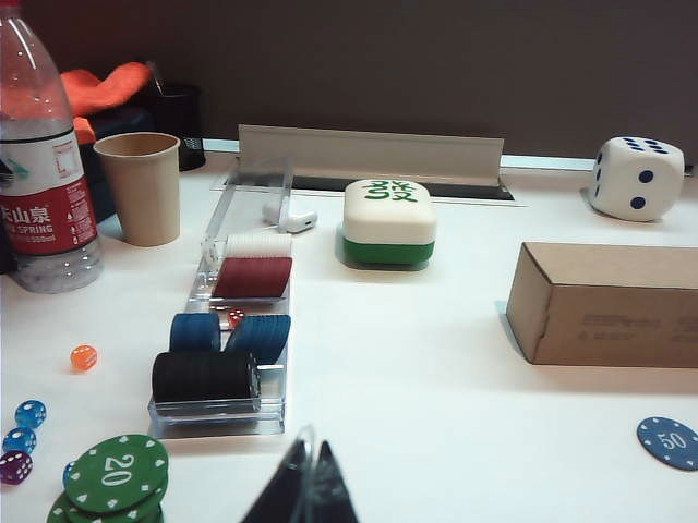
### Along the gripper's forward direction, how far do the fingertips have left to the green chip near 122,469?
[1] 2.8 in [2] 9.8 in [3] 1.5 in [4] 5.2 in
1

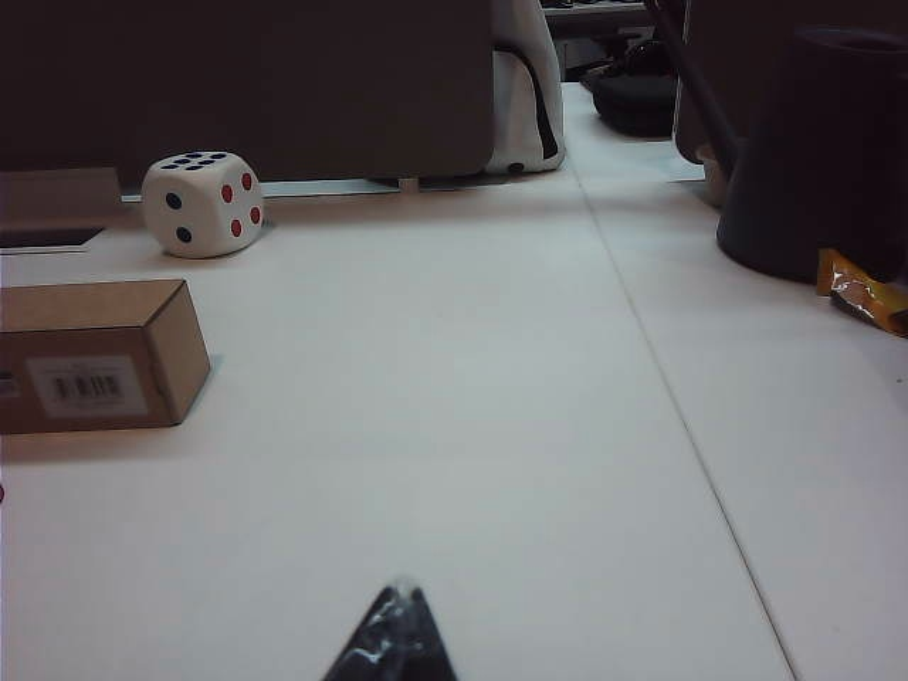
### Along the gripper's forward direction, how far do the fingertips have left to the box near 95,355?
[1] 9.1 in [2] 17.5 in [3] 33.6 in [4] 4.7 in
1

